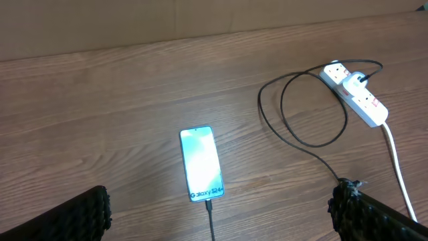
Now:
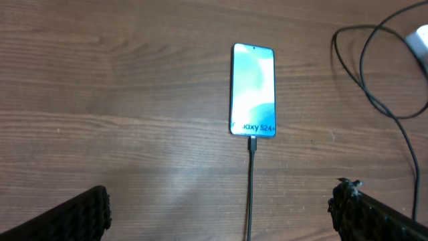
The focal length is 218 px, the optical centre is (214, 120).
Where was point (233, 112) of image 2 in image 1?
[190, 186]
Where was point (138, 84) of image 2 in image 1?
[117, 185]
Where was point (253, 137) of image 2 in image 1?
[208, 200]
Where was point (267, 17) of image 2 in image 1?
[202, 97]
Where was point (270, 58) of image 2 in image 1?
[209, 133]
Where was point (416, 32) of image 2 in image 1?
[324, 70]
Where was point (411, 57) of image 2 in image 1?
[326, 89]
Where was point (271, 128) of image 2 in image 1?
[220, 189]
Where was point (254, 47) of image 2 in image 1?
[195, 129]
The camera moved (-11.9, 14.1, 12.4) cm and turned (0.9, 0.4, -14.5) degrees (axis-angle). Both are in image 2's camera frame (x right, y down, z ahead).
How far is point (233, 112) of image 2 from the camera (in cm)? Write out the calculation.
Match in image 1: (190, 186)
Lens distortion: small
Corrected for the turn = (190, 186) rotated by (-0.9, -0.4, 14.5) degrees = (172, 181)
Shift in y = 181 − 112 = 69 px
Pixels from centre = 181 − 120 = 61 px
Depth = (focal length × move down − pixels from centre × move ahead) / shift = (218 × 14.1 − 61 × 12.4) / 69 = (3073.8 − 756.4) / 69 = 2317.4 / 69 = 33.6 cm
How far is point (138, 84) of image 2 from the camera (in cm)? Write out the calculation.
Match in image 1: (117, 185)
Lens distortion: small
Corrected for the turn = (117, 185) rotated by (-0.9, -0.4, 14.5) degrees = (101, 162)
Shift in y = 162 − 84 = 78 px
Pixels from centre = 162 − 120 = 42 px
Depth = (focal length × move down − pixels from centre × move ahead) / shift = (218 × 14.1 − 42 × 12.4) / 78 = (3073.8 − 520.8) / 78 = 2553 / 78 = 32.7 cm
